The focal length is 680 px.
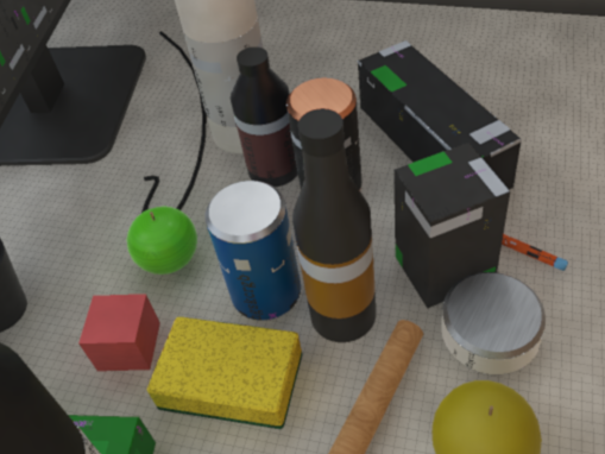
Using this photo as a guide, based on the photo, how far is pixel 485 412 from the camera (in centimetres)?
47.6

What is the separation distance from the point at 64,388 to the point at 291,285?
0.699 feet

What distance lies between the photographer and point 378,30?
90.2 centimetres

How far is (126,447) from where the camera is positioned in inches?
20.36

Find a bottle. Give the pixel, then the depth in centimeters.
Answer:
(210, 2), 63.1 centimeters

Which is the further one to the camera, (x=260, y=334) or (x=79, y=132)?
(x=79, y=132)

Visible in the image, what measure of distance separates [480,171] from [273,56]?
1.383 ft

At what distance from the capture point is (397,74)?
2.383 ft

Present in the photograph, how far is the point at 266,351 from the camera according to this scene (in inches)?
22.47

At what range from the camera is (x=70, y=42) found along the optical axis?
3.141 ft

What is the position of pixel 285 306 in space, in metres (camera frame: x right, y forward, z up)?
(-0.014, 0.620, -0.070)

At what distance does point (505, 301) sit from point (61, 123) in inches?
21.96

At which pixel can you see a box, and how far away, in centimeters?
(432, 111), 68.3 centimeters

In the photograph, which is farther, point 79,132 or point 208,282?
point 79,132

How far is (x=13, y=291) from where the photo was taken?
2.097 ft

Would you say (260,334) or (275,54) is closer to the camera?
(260,334)

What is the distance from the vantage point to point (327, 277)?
20.97 inches

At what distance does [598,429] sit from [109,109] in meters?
0.63

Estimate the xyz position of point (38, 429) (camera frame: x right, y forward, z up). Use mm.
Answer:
(-128, 347, -98)
